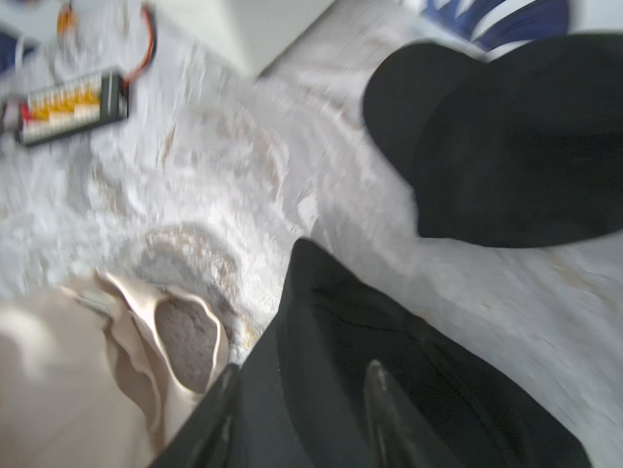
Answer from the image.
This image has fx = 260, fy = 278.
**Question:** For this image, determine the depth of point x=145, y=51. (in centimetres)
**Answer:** around 34.0 cm

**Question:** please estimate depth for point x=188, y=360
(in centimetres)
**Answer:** around 22.5 cm

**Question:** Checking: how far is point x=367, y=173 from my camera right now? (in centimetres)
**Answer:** around 26.1 cm

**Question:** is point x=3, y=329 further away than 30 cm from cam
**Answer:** no

